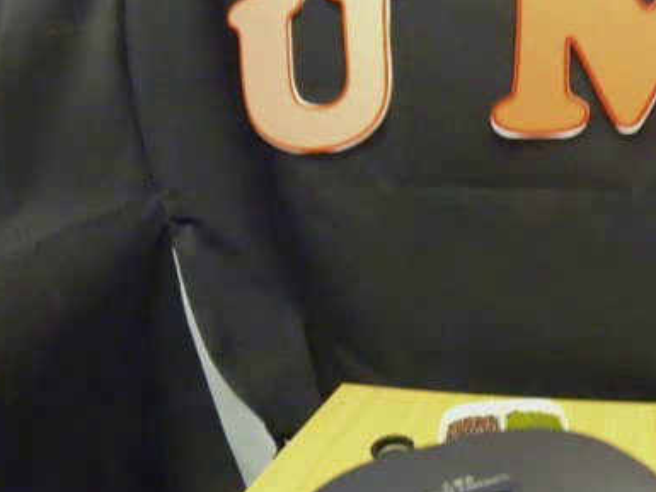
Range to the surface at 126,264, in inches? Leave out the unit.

35.7

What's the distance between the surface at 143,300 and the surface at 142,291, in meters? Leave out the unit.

0.016

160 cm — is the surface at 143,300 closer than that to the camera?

Yes

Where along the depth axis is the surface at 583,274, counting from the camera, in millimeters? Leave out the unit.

597

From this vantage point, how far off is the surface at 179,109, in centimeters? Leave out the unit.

92.2

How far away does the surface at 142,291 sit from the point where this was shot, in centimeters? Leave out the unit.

93.6

